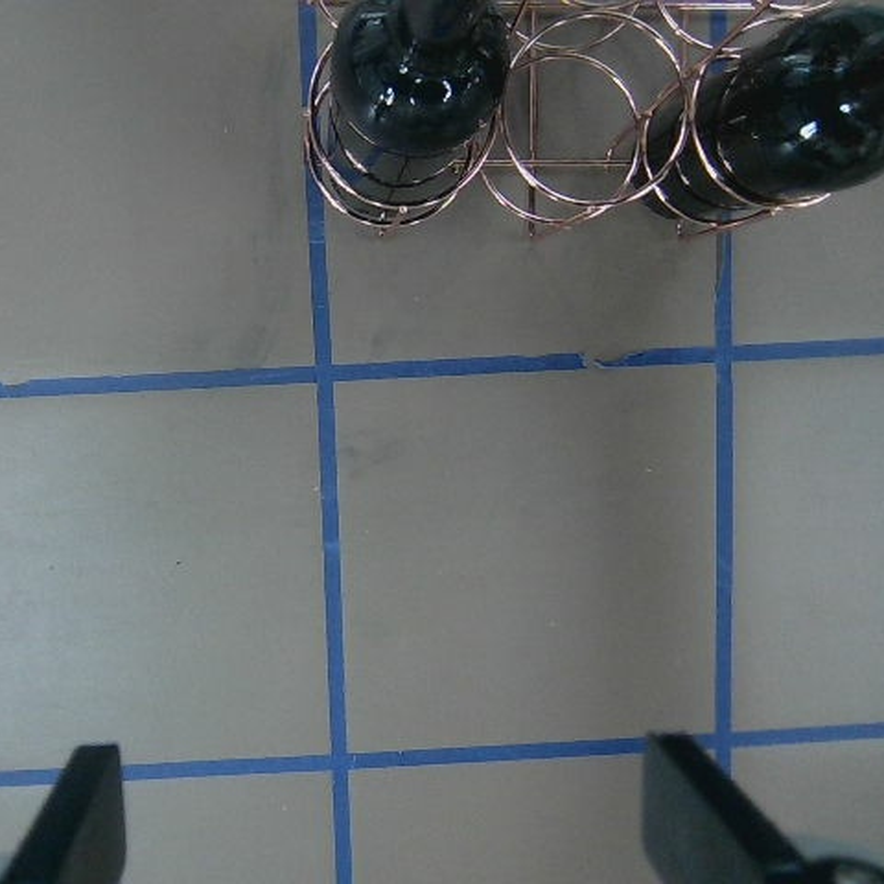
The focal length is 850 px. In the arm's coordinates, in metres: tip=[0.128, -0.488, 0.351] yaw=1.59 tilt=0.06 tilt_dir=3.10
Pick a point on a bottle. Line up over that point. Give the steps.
Bottle: at (798, 120)
Spot straight below the gripper: (334, 517)
Offset right in the image ≈ 0.182 m
Offset up in the image ≈ 0.177 m
Image right, in the arm's axes = (cos(yaw), sin(yaw)) = (cos(1.59), sin(1.59)) = (-0.019, 1.000)
Image up, in the arm's axes = (-sin(yaw), cos(yaw)) = (-1.000, -0.019)
Move = offset right · image right + offset up · image up = 0.182 · (-0.019, 1.000) + 0.177 · (-1.000, -0.019) = (-0.180, 0.179) m
New position = tip + move = (0.128, -0.488) + (-0.180, 0.179) = (-0.052, -0.309) m
Length of the move = √((-0.180)² + 0.179²) = 0.254 m
Lined up to begin with (within 0.02 m)? 0.254 ≥ 0.02, so no
